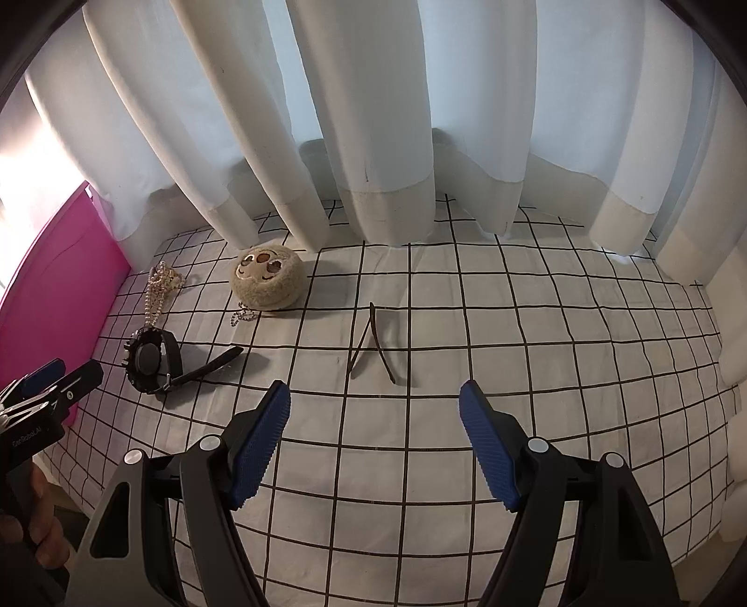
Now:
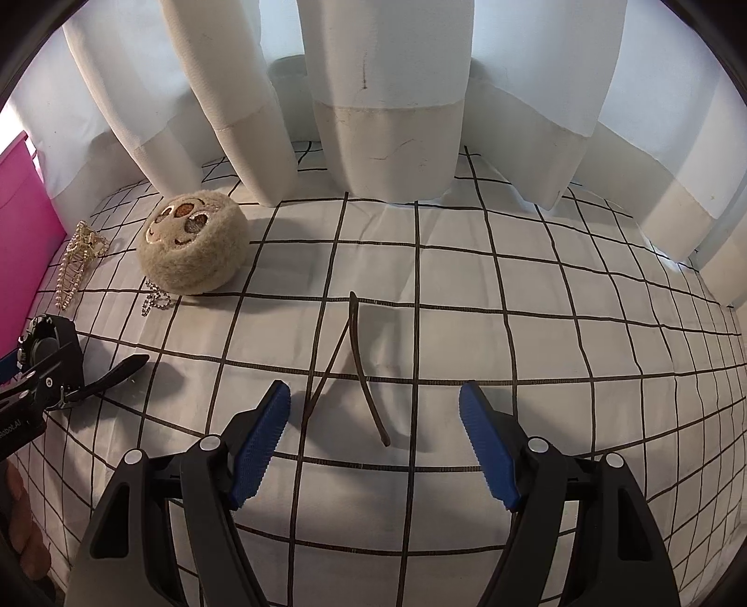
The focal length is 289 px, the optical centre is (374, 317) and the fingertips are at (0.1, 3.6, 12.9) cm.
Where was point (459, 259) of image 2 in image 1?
[436, 278]
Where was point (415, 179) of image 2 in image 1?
[406, 230]
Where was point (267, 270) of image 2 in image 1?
[318, 293]
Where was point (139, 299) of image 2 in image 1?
[226, 316]
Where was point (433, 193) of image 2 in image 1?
[419, 237]
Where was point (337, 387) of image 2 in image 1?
[365, 355]
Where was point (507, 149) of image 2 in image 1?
[470, 196]
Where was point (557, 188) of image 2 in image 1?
[504, 221]
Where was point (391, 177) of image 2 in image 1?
[390, 231]
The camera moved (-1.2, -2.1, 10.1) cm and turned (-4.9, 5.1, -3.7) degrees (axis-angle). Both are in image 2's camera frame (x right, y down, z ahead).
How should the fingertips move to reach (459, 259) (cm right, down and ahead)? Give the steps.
Match in image 1: (436, 278)
Lens distortion: small
With the camera's turn undone = (436, 278) rotated by (4.9, -5.1, 3.7) degrees = (413, 257)
Shift in x = 413 − 459 = -46 px
Pixels from centre = 413 − 374 = 39 px
Depth = (focal length × move right − pixels from centre × move ahead) / shift = (289 × (-1.2) − 39 × 10.1) / (-46) = (-346.8 − 393.9) / (-46) = -740.7 / (-46) = 16.1 cm
Right of the camera ≈ 4.9 cm
Down from the camera ≈ -3.4 cm
Offset = (right, down, depth) − fingertips = (4.9, -3.4, 16.1) − (0.1, 3.6, 12.9) = (4.8, -7.0, 3.2) cm
Would the fingertips close on that exact spot? no
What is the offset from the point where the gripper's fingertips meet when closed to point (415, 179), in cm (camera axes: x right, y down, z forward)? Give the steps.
Match in image 1: (406, 230)
Lens distortion: too large to triangulate
Depth ≈ 15.7 cm
Right of the camera ≈ 2.4 cm
Down from the camera ≈ -8.2 cm
Offset = (right, down, depth) − fingertips = (2.4, -8.2, 15.7) − (0.1, 3.6, 12.9) = (2.3, -11.8, 2.8) cm
Would the fingertips close on that exact spot? no
